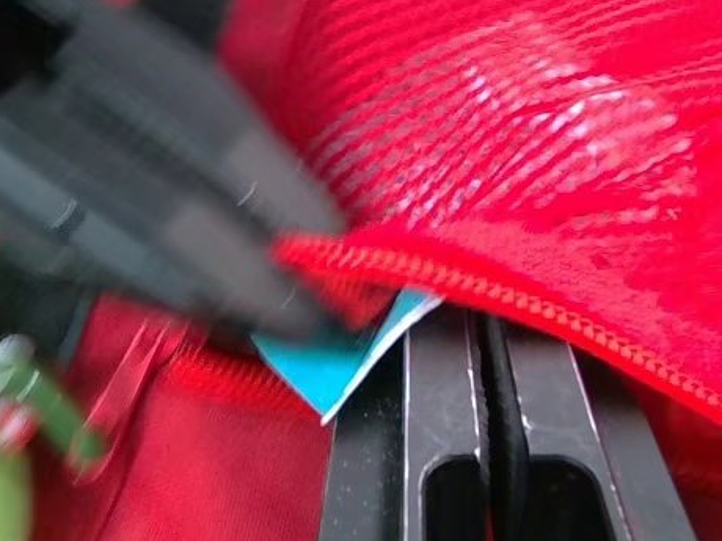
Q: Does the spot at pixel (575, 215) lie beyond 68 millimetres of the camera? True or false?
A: true
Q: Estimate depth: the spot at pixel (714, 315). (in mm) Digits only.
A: 87
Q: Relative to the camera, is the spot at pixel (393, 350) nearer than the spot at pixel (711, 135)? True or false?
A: true
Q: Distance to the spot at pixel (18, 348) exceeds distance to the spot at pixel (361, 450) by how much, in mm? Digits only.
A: 40
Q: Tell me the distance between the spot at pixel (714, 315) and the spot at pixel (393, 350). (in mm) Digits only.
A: 51
